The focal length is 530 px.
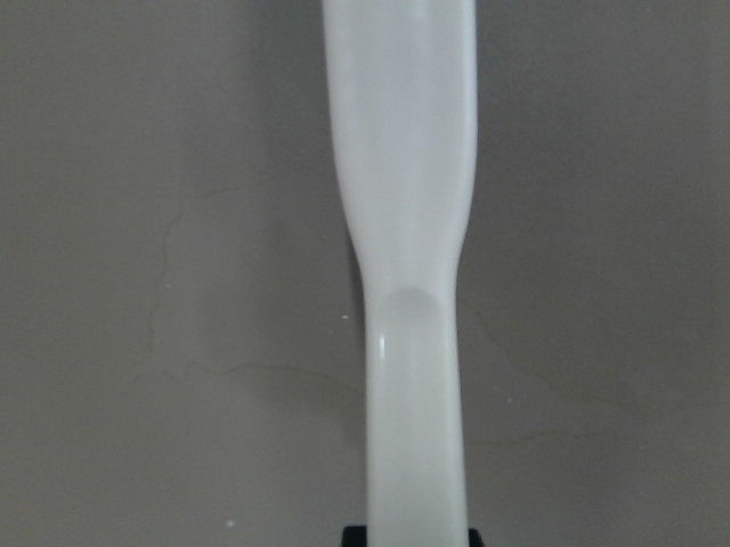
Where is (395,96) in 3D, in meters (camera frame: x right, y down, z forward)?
(0.007, -0.042, 0.125)

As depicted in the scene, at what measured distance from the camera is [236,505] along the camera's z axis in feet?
0.78

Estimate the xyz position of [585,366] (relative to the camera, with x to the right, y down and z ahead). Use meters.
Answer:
(0.090, 0.039, 0.217)

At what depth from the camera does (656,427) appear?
0.22m

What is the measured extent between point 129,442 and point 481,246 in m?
0.18

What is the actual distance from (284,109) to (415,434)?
0.15 m

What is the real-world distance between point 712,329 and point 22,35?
0.31 m

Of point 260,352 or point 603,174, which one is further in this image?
point 260,352

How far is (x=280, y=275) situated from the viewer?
22.6 cm

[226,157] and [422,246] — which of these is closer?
[422,246]

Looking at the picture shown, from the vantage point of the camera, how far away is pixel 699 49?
20.1 cm

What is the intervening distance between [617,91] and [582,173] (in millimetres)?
34

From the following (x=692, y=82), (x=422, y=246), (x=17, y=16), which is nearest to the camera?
(x=422, y=246)

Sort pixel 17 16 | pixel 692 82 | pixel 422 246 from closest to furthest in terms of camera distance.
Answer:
pixel 422 246, pixel 692 82, pixel 17 16

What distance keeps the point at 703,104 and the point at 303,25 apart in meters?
0.16

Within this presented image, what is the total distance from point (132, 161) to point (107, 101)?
2.7 cm

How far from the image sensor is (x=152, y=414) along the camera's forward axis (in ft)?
0.78

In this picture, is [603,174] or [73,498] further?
[73,498]

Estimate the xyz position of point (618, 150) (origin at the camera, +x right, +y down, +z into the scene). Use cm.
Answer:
(9.9, -4.8, 20.8)

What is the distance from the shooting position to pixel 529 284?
215 millimetres

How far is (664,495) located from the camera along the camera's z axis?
0.22 metres

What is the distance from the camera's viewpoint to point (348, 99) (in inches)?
5.06

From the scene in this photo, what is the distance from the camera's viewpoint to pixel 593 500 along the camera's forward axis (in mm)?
221
